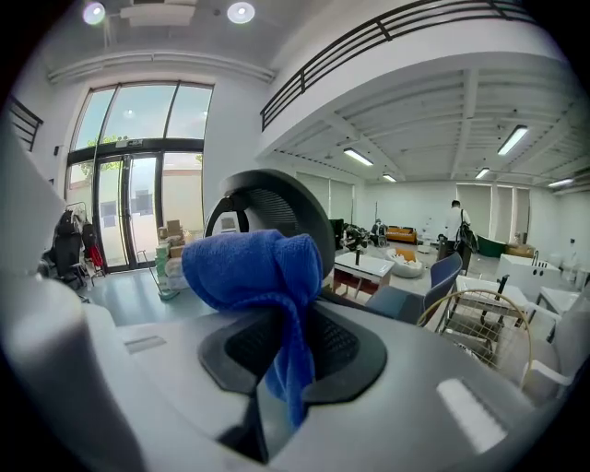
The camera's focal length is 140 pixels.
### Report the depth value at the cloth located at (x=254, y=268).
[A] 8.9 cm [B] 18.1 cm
[A] 8.9 cm

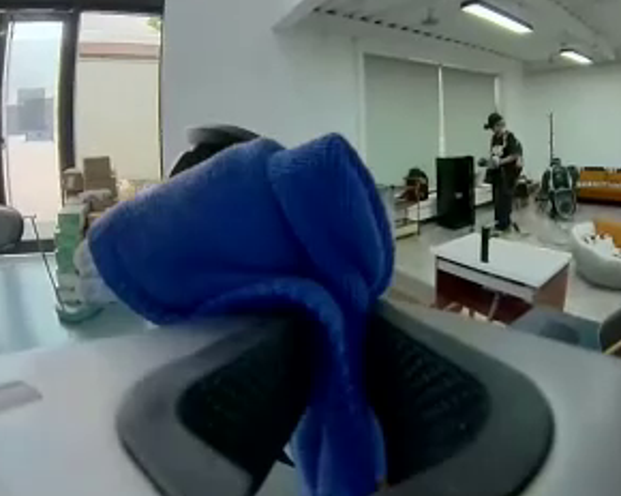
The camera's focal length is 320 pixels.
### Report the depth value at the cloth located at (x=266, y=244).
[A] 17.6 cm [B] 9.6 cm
[B] 9.6 cm

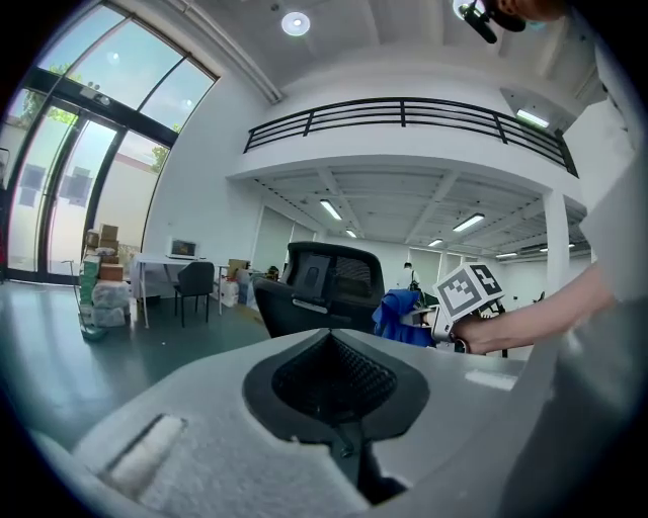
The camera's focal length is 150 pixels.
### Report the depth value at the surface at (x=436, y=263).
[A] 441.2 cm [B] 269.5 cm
[A] 441.2 cm

